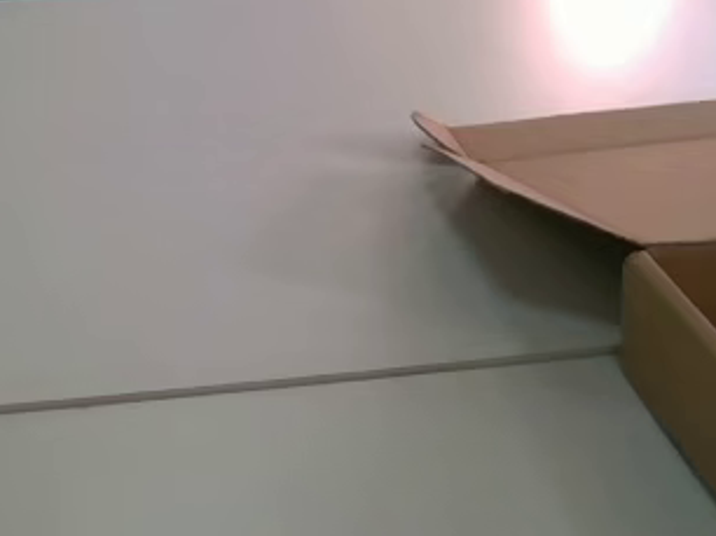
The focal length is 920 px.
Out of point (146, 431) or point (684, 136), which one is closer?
point (146, 431)

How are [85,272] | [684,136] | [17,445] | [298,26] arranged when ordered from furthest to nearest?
[298,26] > [684,136] > [85,272] > [17,445]

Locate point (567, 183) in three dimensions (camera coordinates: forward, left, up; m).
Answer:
(0.506, -0.110, 0.046)

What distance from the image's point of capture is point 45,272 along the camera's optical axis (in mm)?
464

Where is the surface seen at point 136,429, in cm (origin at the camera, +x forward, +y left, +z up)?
(36.9, 9.0, -6.5)

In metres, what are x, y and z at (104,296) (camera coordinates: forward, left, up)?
(0.446, 0.126, -0.014)

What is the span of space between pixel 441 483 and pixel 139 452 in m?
0.116

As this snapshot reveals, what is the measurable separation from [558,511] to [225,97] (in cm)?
40.8

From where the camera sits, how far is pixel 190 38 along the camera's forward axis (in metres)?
0.756

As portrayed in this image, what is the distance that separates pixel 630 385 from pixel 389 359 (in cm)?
9.9

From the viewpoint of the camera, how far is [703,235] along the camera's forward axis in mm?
438

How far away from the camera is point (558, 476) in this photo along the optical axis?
0.355 m

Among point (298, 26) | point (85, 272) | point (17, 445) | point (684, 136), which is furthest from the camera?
point (298, 26)

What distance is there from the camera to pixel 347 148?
1.908 feet

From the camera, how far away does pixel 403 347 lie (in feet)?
1.370

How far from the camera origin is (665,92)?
661 millimetres

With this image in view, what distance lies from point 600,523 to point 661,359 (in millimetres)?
69

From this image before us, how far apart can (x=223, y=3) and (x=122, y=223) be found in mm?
397

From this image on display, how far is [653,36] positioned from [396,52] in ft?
0.682

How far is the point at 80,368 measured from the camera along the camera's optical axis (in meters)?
0.402

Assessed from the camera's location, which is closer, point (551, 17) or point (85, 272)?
point (85, 272)

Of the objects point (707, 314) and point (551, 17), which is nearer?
point (707, 314)

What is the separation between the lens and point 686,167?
527mm
